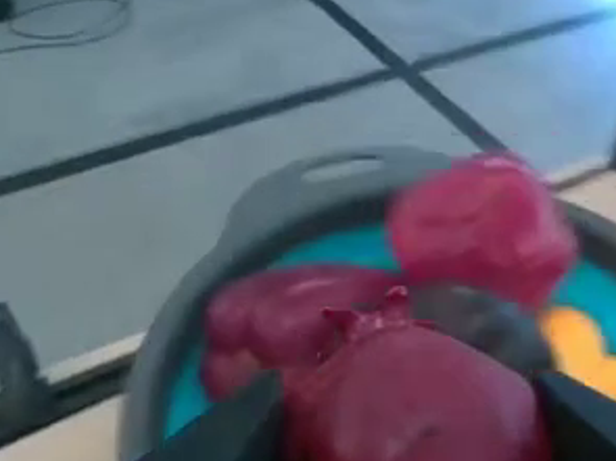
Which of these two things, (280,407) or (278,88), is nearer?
(280,407)

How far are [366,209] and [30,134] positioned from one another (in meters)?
1.933

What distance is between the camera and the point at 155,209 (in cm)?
174.8

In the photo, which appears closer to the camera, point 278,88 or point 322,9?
point 278,88

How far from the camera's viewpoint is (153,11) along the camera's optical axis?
2.558 meters

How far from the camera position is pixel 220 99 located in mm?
2128

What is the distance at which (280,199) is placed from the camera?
0.264 m

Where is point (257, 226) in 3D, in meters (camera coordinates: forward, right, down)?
(0.252, -0.018, -0.001)

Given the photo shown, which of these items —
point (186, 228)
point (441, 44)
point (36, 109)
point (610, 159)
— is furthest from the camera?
point (441, 44)

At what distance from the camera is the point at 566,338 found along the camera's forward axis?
0.708 feet

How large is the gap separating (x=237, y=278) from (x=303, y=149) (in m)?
1.715

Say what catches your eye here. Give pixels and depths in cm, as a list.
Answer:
- red fruit (412, 455): 8.0 cm

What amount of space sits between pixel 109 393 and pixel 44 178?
1.656 metres

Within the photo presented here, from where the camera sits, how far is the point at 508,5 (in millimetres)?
2634

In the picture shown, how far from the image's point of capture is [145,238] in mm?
1670

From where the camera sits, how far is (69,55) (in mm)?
2332

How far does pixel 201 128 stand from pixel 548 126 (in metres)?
1.034

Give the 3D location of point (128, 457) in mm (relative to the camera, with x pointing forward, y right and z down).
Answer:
(191, -51, 65)
